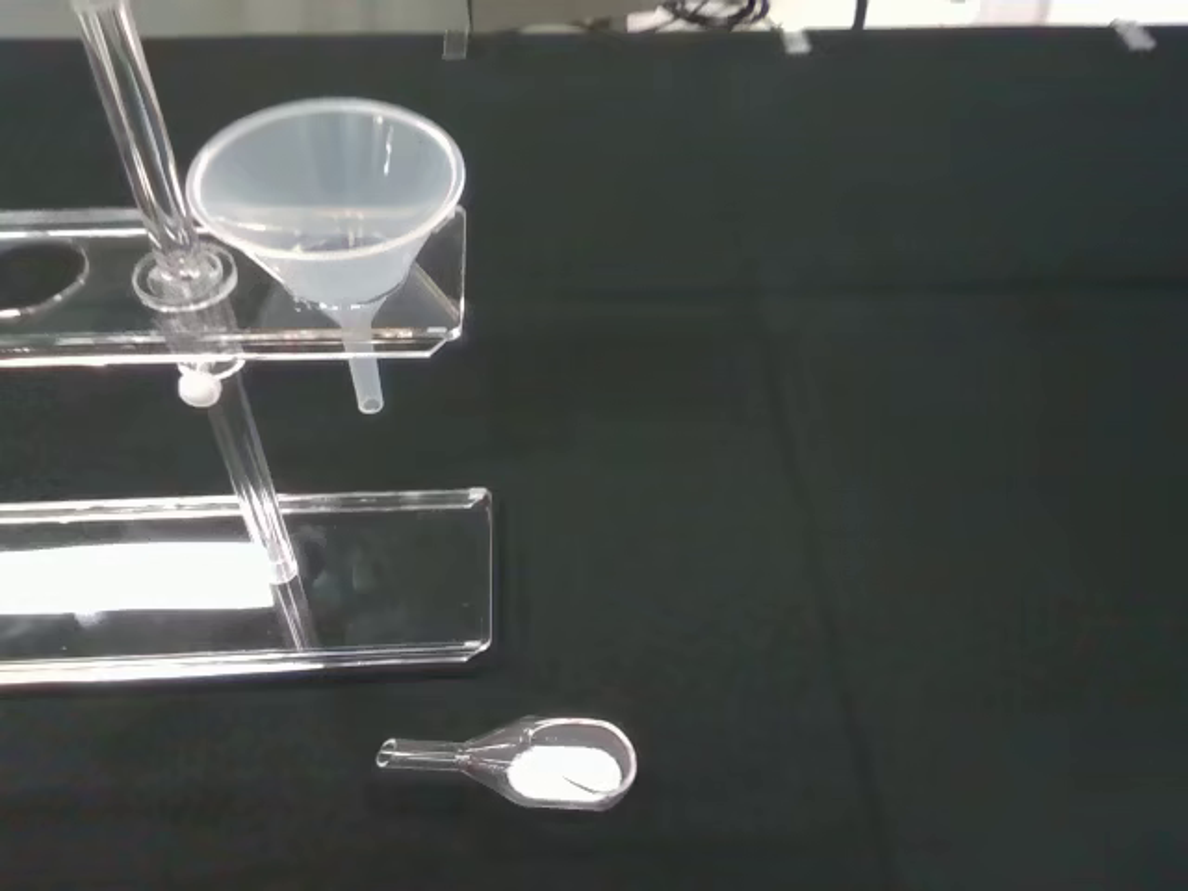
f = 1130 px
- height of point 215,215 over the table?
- About 220 mm.
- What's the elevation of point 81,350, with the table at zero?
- About 177 mm.
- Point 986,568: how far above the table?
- About 0 mm.
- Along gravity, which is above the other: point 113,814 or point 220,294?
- Point 220,294.
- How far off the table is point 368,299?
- About 188 mm.
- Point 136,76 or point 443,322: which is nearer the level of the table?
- Point 443,322.
